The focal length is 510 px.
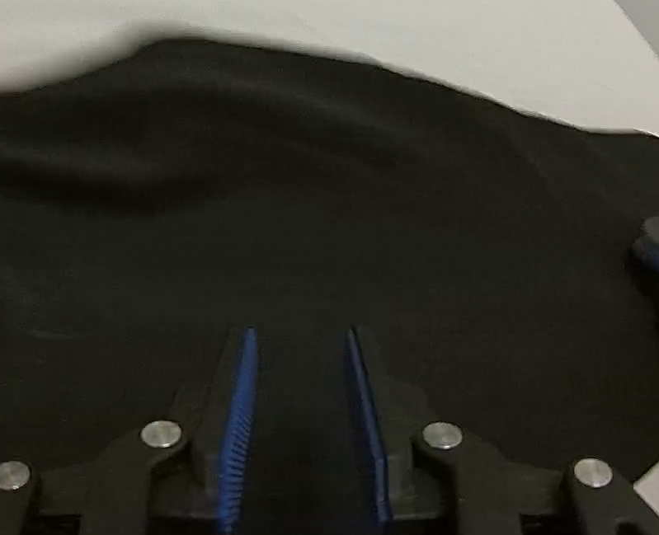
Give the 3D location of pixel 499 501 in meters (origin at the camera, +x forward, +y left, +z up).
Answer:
(0.067, -0.025, -0.035)

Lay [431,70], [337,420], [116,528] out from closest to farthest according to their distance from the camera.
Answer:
[116,528] → [337,420] → [431,70]

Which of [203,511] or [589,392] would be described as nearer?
[203,511]

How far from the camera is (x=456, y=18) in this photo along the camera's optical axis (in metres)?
0.333

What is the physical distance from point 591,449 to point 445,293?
9.1 centimetres

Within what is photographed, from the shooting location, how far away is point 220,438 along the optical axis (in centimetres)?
8.1

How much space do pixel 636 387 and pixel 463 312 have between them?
9.9cm

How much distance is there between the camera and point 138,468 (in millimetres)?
71

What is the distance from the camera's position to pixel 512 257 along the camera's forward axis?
8.65 inches

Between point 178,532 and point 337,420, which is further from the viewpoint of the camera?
point 337,420

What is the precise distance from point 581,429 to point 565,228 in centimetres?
10.6

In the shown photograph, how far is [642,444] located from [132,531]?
21.3cm

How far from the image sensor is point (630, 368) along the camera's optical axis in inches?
8.15

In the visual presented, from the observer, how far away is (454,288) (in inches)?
7.93

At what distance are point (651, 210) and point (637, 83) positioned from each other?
20.5 cm

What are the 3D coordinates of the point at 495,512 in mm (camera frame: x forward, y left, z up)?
(64, -24, -36)

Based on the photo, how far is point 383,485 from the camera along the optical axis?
7.5cm

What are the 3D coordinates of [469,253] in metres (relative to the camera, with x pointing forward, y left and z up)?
(0.213, -0.060, 0.005)

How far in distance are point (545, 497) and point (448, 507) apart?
17 mm

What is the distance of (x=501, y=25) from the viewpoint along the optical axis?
0.353m

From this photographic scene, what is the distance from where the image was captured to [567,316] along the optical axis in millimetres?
211

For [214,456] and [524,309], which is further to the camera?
[524,309]

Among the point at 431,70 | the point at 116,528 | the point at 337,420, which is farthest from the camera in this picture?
the point at 431,70
